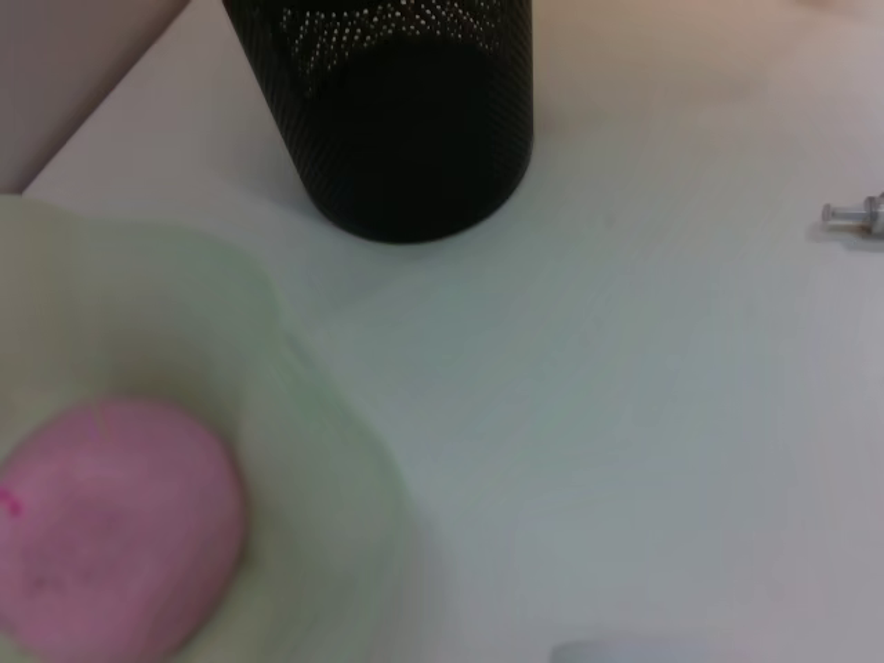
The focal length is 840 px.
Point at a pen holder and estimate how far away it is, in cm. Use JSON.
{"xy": [401, 100], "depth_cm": 21.2}
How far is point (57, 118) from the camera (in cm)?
30.3
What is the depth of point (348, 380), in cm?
25.1
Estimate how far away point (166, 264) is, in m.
0.216
